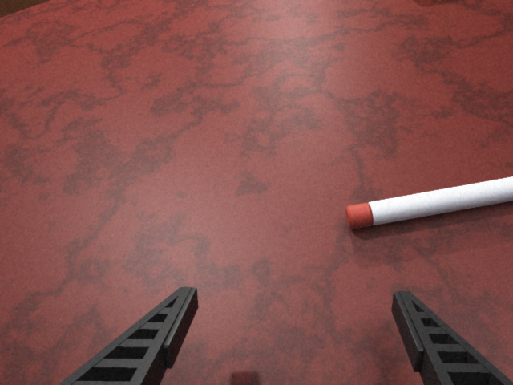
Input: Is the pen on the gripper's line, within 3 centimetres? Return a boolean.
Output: false
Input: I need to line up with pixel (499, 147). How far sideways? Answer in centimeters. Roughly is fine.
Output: Looks like 10 centimetres right.
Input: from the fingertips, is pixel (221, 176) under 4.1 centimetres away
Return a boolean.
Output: false
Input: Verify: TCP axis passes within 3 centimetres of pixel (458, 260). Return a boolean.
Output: false
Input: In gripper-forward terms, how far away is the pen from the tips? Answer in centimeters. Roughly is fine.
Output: That'd be 4 centimetres.
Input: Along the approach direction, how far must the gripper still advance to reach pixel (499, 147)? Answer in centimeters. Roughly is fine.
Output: 8 centimetres in the pointing direction.
